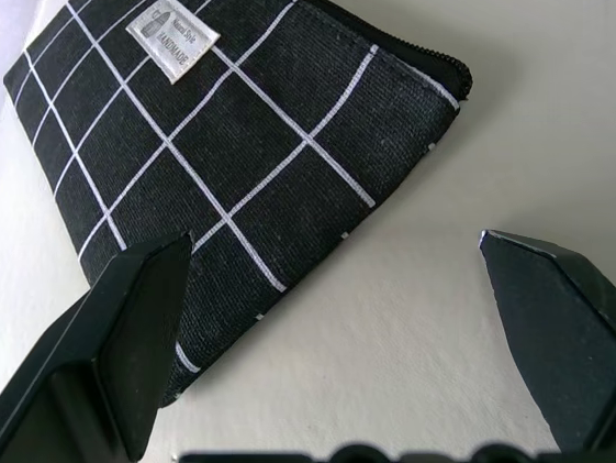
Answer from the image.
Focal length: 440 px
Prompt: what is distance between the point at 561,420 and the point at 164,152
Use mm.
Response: Around 135 mm.

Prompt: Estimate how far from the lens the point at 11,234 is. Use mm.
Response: Around 203 mm.

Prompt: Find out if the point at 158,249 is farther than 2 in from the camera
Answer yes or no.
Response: Yes.

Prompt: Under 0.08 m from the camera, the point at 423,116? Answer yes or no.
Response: No.

